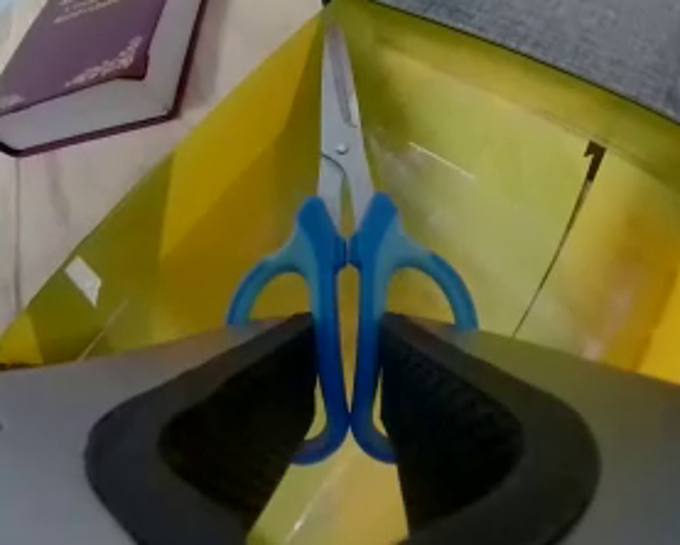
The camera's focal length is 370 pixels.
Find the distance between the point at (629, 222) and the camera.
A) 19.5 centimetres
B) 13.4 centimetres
B)
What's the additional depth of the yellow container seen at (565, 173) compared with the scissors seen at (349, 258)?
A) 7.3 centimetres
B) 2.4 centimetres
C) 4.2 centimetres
B)
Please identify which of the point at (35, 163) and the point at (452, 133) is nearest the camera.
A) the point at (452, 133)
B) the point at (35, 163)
A)
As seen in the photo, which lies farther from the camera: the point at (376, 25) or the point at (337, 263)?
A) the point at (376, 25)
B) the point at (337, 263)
A)
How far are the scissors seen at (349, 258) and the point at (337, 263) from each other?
0.5 centimetres
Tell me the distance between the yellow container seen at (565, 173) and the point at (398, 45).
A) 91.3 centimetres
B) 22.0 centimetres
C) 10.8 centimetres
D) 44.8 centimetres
C)
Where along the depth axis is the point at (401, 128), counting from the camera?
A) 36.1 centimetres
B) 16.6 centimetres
B)
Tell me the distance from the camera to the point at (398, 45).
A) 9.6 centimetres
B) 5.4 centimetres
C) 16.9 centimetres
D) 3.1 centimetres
C)
